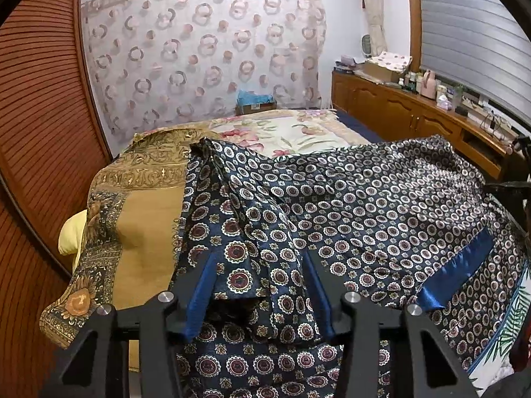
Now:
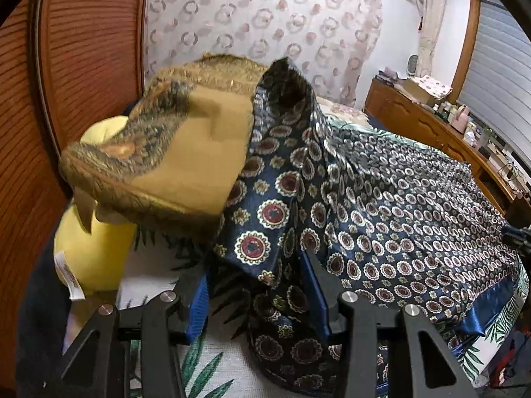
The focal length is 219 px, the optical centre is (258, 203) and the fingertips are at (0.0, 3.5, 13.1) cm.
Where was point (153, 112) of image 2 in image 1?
[95, 244]
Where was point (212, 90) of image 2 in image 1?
[143, 194]
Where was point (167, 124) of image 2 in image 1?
[107, 263]
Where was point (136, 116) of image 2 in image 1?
[84, 249]
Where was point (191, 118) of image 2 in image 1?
[124, 250]
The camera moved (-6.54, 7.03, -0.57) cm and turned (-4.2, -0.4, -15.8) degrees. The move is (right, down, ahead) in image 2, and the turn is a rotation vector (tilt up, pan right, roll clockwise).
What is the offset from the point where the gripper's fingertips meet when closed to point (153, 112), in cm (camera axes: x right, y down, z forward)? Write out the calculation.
In image 1: (95, 244)
Lens distortion: too large to triangulate
Depth by eye ≈ 18.0 cm
Right of the camera ≈ -10.1 cm
Down from the camera ≈ -8.8 cm
From the fingertips = (right, down, depth) - fingertips = (-10.1, -8.8, 18.0) - (0.0, 3.5, 13.1) = (-10.1, -12.3, 4.9) cm
If I closed now, would that point be between the fingertips? no
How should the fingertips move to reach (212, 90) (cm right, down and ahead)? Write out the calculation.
In image 1: (143, 194)
Lens distortion: too large to triangulate
Depth by eye ≈ 22.1 cm
Right of the camera ≈ -5.2 cm
Down from the camera ≈ -12.8 cm
From the fingertips = (right, down, depth) - fingertips = (-5.2, -12.8, 22.1) - (0.0, 3.5, 13.1) = (-5.2, -16.3, 9.0) cm
If I closed now, would that point be between the fingertips? no
